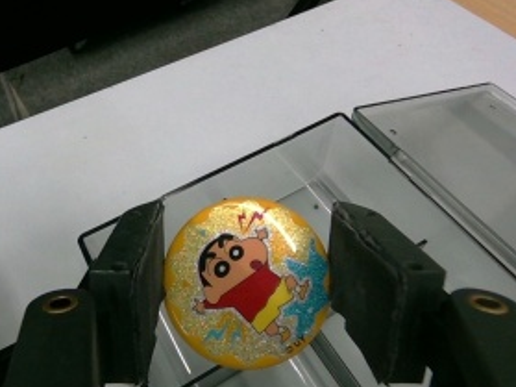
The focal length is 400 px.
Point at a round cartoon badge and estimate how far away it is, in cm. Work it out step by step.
Position in the image: (246, 282)
Endpoints: (246, 199), (246, 367)
Span in pixels = 367 - 199 = 168 px
Actual span ≈ 3.7 cm
Depth = focal length · actual span / span in pixels = 400 · 3.7 / 168 = 8.8 cm
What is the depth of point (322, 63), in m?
0.260
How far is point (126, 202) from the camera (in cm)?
21.0
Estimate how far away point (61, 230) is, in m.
0.203
